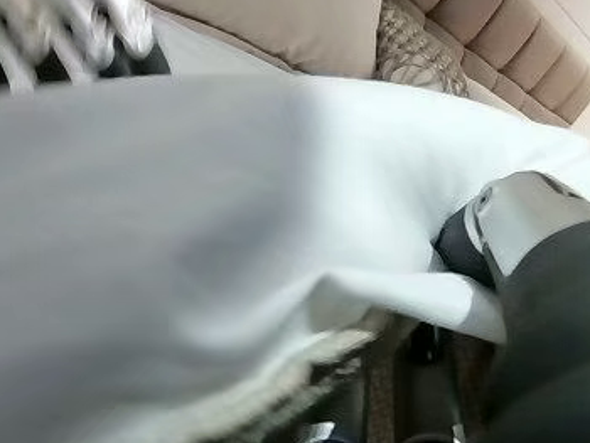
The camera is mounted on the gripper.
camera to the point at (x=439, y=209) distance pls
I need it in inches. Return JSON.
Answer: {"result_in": 3.7}
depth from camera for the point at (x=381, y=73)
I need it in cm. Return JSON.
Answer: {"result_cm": 102.7}
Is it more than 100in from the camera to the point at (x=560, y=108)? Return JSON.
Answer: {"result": false}
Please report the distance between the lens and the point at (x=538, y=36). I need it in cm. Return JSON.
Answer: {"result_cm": 155.7}
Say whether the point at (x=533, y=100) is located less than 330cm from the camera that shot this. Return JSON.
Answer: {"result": true}
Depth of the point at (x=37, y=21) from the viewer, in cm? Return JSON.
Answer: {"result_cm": 16.1}
